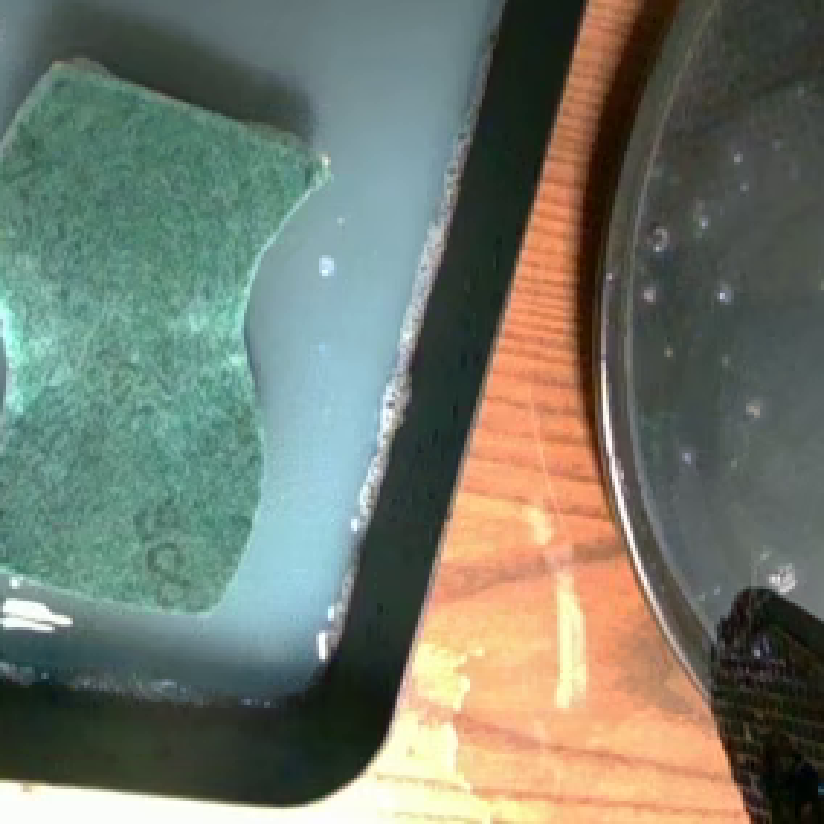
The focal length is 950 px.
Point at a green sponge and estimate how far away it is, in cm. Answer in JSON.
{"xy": [146, 190], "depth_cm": 20.8}
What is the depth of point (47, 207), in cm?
20.8
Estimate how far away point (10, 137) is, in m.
0.205
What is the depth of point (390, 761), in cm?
27.2
